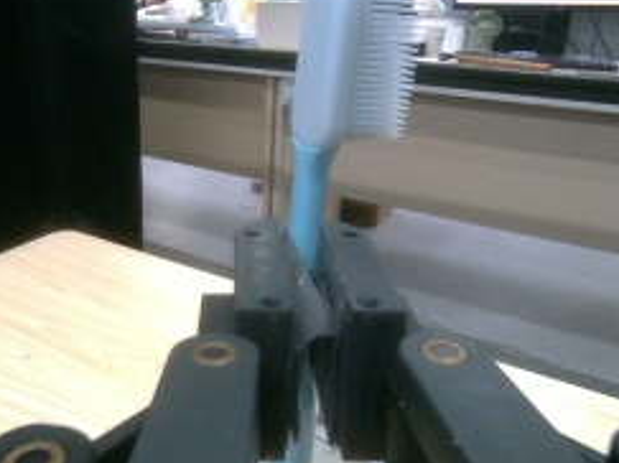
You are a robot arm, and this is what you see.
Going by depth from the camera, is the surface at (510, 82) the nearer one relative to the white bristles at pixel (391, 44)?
no
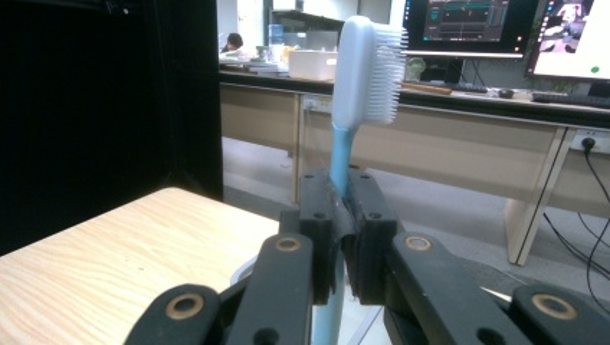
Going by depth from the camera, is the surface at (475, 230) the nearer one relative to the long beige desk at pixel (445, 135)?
no
